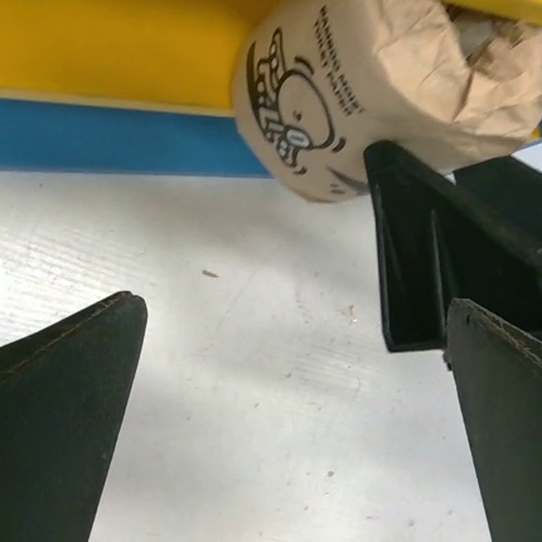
If the jaws kept going straight ahead, would they pass within 0.01 metres of the tan paper towel roll at pixel [357, 76]? Return a boolean.
false
How much further along its pointing direction must the tool tip go to reach the level of the tan paper towel roll at pixel [357, 76] (m)?
0.08 metres
